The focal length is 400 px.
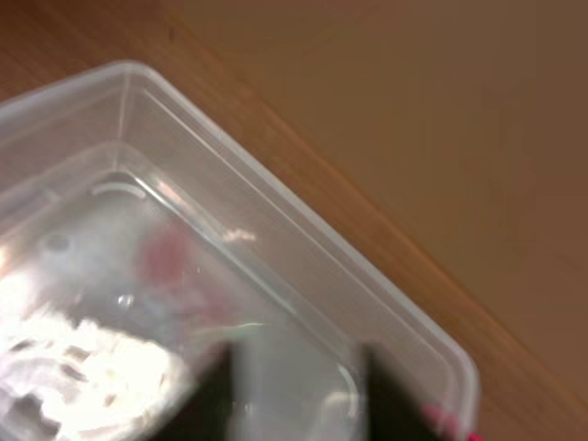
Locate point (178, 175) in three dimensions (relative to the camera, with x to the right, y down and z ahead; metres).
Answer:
(-0.092, -0.036, 0.319)

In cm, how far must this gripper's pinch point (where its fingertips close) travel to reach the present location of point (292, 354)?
24.1

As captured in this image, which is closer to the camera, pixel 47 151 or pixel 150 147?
pixel 47 151

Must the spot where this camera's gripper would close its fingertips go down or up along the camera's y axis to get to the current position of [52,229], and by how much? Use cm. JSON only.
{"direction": "up", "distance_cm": 2.7}

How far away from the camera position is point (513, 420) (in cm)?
40.5

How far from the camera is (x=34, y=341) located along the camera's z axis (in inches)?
9.07

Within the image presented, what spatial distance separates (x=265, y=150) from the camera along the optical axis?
42.2 cm

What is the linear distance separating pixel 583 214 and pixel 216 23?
0.405 metres

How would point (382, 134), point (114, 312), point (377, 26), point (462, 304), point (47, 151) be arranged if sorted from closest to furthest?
point (47, 151)
point (114, 312)
point (377, 26)
point (382, 134)
point (462, 304)

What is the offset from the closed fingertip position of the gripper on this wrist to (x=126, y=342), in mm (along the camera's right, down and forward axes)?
(-103, 41, 149)

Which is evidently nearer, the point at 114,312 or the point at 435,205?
the point at 114,312

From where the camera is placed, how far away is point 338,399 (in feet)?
1.061

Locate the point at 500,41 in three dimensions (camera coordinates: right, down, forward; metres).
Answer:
(0.160, -0.139, 0.302)

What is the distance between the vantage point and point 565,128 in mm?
313

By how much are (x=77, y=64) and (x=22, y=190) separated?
160 mm

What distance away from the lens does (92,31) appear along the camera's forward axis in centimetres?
39.0

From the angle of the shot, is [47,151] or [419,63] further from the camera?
[419,63]

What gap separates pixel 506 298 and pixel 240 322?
31.0cm

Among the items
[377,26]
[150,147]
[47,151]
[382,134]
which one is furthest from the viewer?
[382,134]

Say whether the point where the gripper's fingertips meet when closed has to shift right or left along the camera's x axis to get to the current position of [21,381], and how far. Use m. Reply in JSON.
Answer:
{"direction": "left", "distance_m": 0.153}

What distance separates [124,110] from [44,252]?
0.112m

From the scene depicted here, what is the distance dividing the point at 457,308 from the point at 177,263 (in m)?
0.312

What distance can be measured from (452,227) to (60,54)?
0.417 meters

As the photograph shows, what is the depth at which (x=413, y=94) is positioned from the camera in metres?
0.361

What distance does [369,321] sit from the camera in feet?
0.987

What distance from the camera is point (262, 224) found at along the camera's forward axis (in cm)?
29.9

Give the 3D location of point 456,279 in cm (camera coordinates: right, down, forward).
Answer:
(19.1, 7.0, 46.3)
